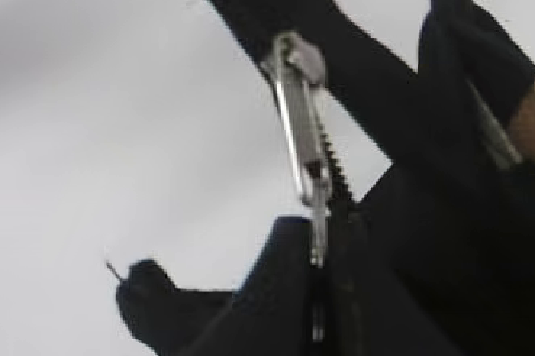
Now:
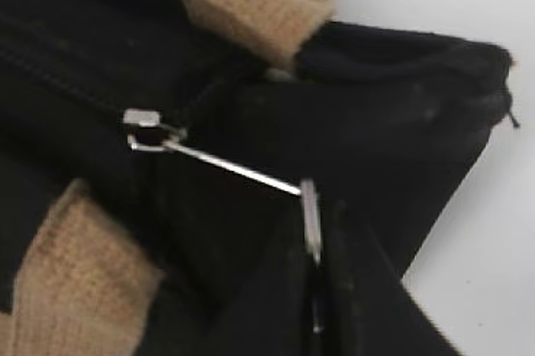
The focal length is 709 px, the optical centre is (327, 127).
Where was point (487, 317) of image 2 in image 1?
out of view
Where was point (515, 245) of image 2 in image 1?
out of view
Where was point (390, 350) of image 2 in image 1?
on the gripper
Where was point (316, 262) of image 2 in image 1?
on the gripper
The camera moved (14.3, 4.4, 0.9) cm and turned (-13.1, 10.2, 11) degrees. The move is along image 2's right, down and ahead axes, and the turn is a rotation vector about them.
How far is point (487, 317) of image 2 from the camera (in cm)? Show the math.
Match in image 1: out of view, so can't triangulate
Depth: about 28.4 cm
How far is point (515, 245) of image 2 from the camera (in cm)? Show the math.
Match in image 1: out of view, so can't triangulate
Depth: about 28.8 cm
